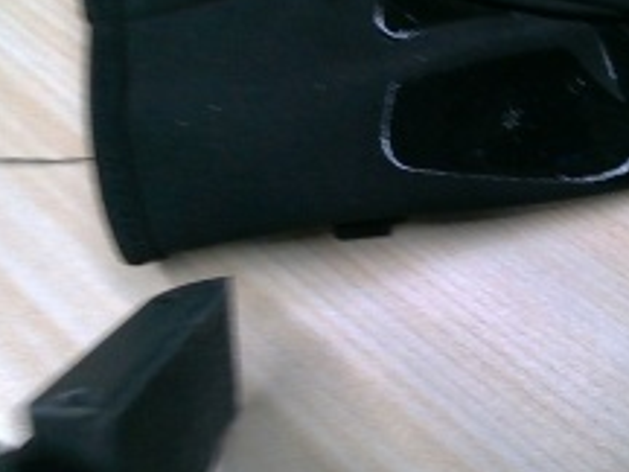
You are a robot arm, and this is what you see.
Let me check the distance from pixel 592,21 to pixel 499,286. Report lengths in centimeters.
around 5.9 centimeters
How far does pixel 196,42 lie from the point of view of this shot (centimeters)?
around 12.7 centimeters
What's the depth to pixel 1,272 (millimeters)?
around 126 millimeters
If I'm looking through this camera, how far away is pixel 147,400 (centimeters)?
around 6.7 centimeters
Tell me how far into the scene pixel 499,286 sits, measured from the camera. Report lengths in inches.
around 4.3 inches
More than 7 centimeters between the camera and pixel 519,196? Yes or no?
yes
